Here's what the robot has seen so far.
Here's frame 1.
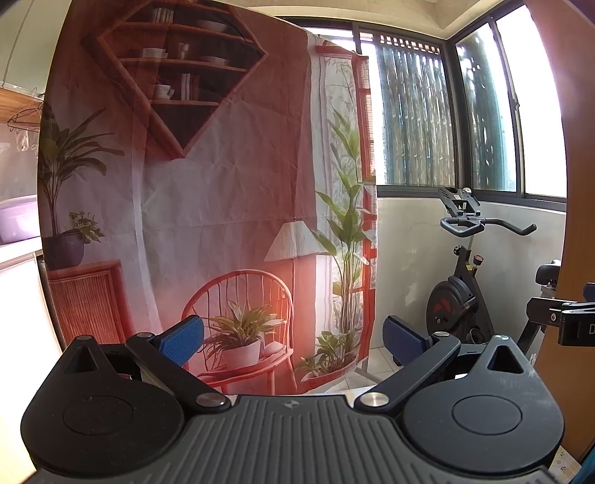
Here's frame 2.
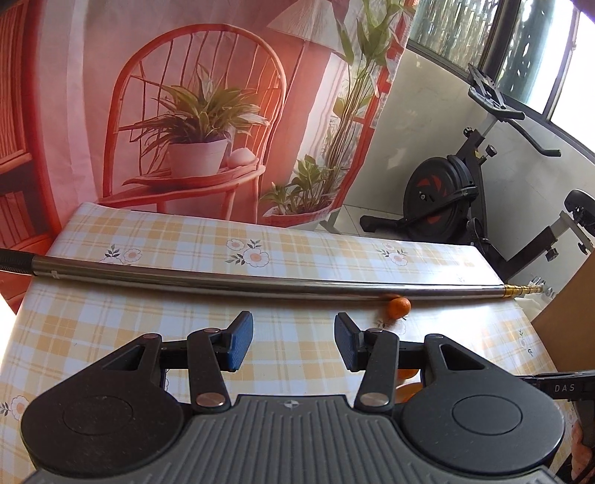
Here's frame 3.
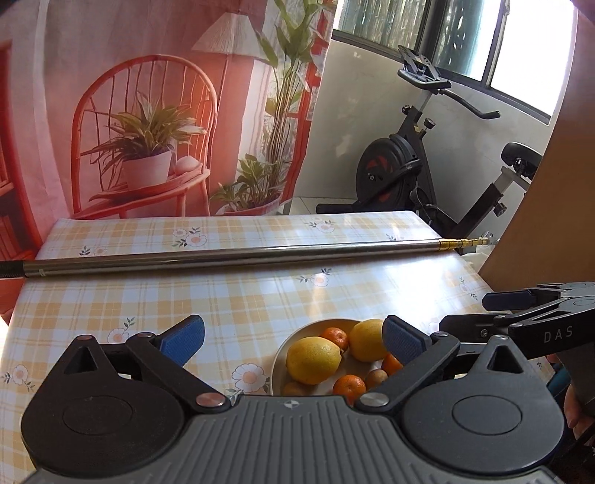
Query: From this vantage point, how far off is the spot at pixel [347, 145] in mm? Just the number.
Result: 1553
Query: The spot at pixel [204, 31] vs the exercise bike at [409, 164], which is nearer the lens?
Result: spot at pixel [204, 31]
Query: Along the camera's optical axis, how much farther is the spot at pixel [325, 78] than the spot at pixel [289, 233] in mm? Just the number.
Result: 704
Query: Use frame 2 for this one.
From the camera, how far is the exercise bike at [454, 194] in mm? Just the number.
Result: 1082
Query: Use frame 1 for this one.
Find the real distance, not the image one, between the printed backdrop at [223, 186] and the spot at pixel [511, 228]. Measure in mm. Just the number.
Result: 1331
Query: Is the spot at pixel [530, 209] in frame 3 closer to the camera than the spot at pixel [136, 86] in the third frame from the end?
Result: Yes.
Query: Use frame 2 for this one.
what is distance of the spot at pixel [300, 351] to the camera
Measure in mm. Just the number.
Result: 306
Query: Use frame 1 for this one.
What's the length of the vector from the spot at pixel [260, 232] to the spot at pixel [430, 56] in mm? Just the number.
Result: 1934
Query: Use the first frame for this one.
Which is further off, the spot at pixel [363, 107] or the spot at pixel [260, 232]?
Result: spot at pixel [363, 107]
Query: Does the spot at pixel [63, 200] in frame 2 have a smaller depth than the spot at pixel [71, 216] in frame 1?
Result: Yes.
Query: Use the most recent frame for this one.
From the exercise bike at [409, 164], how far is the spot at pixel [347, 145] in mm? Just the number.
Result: 505
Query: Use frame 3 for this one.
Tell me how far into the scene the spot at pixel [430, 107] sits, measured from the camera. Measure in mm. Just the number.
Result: 1251
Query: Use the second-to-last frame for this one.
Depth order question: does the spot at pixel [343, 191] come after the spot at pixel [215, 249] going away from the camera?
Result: Yes.
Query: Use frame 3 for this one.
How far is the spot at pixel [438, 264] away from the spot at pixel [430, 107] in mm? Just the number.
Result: 1171
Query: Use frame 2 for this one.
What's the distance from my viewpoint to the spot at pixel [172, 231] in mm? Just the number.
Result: 401
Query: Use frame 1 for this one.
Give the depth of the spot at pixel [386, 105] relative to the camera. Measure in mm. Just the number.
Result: 1617
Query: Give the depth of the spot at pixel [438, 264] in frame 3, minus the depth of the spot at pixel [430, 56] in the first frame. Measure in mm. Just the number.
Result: -954
